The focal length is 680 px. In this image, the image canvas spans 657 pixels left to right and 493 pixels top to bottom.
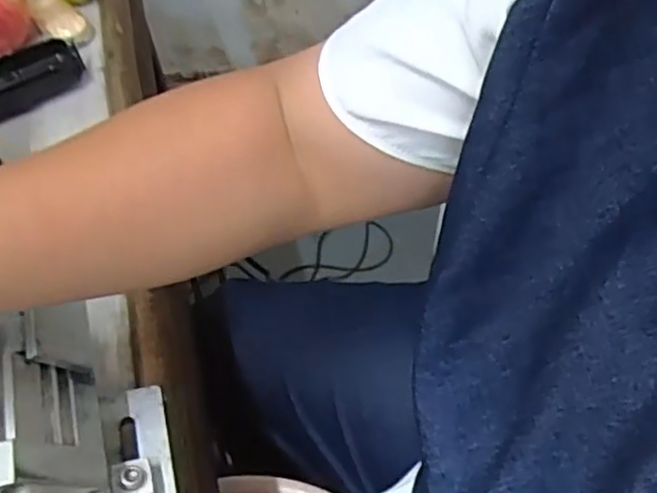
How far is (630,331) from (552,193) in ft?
0.169

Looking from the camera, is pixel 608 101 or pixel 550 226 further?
pixel 550 226

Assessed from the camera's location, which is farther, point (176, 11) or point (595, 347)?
point (176, 11)

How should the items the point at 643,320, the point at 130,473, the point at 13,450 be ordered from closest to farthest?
the point at 643,320
the point at 13,450
the point at 130,473

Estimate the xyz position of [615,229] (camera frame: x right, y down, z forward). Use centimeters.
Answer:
(9.1, -0.5, 21.6)

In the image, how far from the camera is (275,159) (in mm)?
326

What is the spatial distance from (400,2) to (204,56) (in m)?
1.270

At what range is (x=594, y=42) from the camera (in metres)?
0.206

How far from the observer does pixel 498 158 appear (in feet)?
0.745

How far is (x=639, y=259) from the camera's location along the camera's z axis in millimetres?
202

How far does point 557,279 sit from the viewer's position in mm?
233

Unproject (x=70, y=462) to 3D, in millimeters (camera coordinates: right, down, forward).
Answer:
(-120, 100, 318)

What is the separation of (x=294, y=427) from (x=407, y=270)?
17.1 centimetres

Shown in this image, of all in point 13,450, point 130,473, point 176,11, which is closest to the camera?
point 13,450

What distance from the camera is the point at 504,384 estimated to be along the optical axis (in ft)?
0.816

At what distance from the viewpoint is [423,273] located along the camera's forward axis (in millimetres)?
620

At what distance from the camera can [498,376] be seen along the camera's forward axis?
0.251 metres

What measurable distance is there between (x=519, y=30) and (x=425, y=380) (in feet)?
0.454

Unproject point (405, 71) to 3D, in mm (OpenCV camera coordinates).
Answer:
(30, -69, 269)

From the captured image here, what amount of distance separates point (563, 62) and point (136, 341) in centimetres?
31.8

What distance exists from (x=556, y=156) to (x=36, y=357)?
0.258 metres

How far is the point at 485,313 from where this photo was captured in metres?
0.252

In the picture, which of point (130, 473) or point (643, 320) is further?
point (130, 473)
